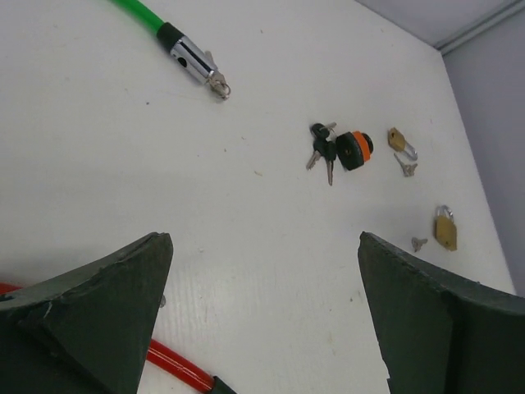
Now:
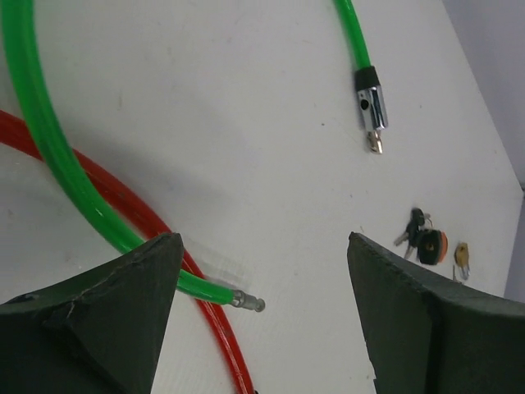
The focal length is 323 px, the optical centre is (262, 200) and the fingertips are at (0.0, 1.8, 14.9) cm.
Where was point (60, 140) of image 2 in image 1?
out of view
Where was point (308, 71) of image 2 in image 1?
[99, 63]
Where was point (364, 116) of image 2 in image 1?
[192, 72]
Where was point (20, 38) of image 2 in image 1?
out of view
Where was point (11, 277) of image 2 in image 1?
out of view
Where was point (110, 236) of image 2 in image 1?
out of view
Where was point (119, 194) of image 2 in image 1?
out of view
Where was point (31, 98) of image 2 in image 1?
out of view
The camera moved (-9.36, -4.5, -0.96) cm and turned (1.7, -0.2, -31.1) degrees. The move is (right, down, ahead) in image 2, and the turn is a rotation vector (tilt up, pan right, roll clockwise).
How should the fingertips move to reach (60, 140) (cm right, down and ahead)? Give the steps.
Match in image 1: out of view, so can't triangulate
Estimated depth: about 13.9 cm
Right of the camera = (x - centre x) * depth / focal length = (60 - 262) * 13.9 / 323 = -8.7 cm
Down from the camera = (y - centre y) * depth / focal length = (140 - 200) * 13.9 / 323 = -2.6 cm
Offset = (right, down, depth) - fingertips = (-8.7, -2.6, 13.9) - (0.0, 1.8, 14.9) = (-8.7, -4.4, -1.0) cm
Would closing now pinch that exact spot? no
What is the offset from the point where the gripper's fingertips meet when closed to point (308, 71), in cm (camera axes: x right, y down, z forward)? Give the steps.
Match in image 1: (99, 63)
Lens distortion: small
Without the rotation = (99, 63) rotated by (-1.7, 0.2, 31.1) degrees = (193, 11)
Disparity in x = 193 - 308 = -115 px
Pixels from centre = 193 - 262 = -69 px
Depth = (focal length * move right - pixels from centre * move ahead) / disparity = (323 * (-9.36) - (-69) * (-0.96)) / (-115) = (-3023.28 - 66.24) / (-115) = -3089.52 / (-115) = 26.9 cm
Right of the camera = (x - centre x) * depth / focal length = (308 - 262) * 26.9 / 323 = 3.8 cm
Down from the camera = (y - centre y) * depth / focal length = (71 - 200) * 26.9 / 323 = -10.7 cm
Offset = (right, down, depth) - fingertips = (3.8, -10.7, 26.9) - (0.0, 1.8, 14.9) = (3.8, -12.5, 12.0) cm
Would closing now pinch that exact spot? no
